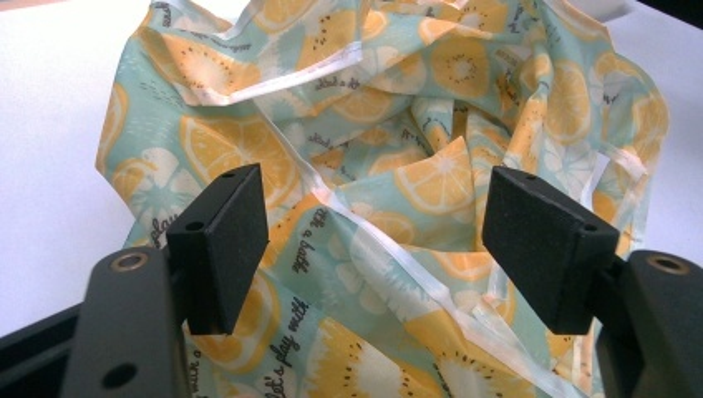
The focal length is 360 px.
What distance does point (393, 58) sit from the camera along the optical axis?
20.9 centimetres

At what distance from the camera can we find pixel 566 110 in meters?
0.215

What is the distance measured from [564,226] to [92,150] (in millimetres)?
250

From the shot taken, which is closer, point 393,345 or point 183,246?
point 183,246

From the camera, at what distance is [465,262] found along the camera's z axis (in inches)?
5.97

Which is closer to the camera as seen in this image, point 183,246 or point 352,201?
point 183,246

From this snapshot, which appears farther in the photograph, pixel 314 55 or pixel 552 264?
pixel 314 55

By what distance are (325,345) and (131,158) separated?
0.087 metres

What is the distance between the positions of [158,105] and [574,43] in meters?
0.225

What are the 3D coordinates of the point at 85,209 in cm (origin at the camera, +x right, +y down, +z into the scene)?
(-14.4, 0.6, 19.3)

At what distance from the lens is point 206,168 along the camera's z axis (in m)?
0.135

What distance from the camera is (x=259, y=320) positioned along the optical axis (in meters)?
0.104

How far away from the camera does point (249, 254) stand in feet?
0.306

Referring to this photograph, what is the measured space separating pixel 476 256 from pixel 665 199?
0.640ft

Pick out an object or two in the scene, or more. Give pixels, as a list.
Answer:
- bag (398,166)

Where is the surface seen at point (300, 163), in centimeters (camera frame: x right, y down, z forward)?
(-2.2, -1.6, 15.6)

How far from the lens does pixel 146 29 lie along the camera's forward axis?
153 millimetres

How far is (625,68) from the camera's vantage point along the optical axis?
0.220 metres
